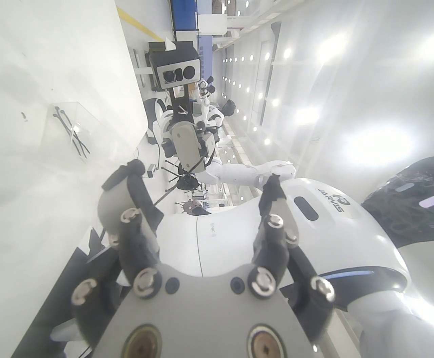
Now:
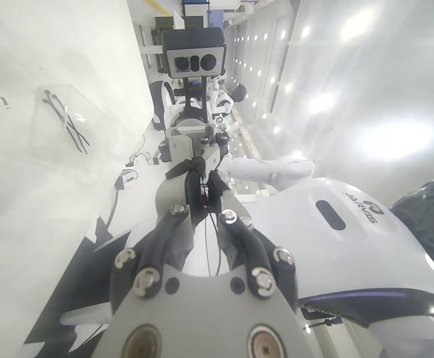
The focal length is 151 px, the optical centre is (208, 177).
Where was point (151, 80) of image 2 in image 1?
[145, 97]
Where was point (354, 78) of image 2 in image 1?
[334, 93]
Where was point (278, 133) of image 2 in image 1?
[269, 144]
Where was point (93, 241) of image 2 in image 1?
[86, 253]
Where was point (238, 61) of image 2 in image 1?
[227, 80]
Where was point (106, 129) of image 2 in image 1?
[105, 140]
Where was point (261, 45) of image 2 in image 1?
[248, 66]
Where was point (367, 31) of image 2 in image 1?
[341, 53]
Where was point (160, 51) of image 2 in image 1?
[154, 72]
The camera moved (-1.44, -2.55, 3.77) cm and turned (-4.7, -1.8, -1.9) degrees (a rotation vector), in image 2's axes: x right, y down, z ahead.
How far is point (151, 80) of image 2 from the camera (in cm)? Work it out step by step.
In image 1: (145, 97)
Lens distortion: small
Without the rotation = (145, 97) rotated by (4.7, 1.8, 1.9) degrees = (151, 79)
Disparity in y = 79 - 80 = -1 px, too small to triangulate
Depth ~ 242.6 cm
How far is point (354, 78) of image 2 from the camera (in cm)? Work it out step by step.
In image 1: (334, 93)
Lens distortion: small
Without the rotation = (334, 93) rotated by (4.7, 1.8, 1.9) degrees = (352, 78)
Disparity in x = 352 - 354 = -2 px, too small to triangulate
Depth ~ 323.6 cm
